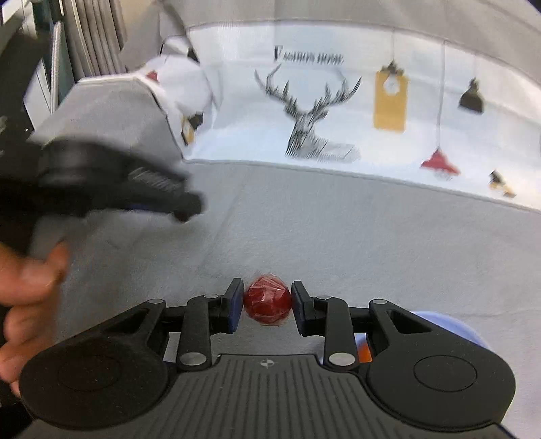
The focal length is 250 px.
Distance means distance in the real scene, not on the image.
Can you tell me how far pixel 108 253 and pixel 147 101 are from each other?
8.89 inches

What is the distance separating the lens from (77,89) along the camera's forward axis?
0.29 m

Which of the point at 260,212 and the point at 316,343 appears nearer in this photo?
the point at 316,343

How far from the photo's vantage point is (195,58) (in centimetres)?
39.5

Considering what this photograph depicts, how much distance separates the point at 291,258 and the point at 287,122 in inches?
11.07

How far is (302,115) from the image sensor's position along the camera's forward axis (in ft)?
1.40

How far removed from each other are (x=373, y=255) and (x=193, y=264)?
0.659ft

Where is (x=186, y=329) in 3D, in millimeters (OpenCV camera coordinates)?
(-25, 32, 71)

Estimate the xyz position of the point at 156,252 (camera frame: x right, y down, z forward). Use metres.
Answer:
(-0.137, 0.032, 0.290)

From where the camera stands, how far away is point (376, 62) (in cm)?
34.6

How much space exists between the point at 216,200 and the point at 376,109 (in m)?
0.32

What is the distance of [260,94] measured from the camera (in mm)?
423

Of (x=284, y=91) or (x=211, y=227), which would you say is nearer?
(x=211, y=227)

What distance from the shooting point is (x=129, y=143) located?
289 millimetres

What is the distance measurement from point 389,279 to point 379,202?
0.385ft

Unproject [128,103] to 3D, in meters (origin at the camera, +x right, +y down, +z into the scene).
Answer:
(-0.197, -0.174, 0.288)

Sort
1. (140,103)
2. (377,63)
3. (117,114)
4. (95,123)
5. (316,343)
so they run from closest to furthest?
(316,343), (95,123), (117,114), (140,103), (377,63)

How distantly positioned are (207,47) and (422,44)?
0.40 m

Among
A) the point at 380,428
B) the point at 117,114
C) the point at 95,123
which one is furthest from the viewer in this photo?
the point at 117,114

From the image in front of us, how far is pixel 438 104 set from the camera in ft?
1.11

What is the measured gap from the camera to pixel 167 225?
12.59 inches

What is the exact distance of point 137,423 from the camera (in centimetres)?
3.2

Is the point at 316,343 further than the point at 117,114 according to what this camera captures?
No
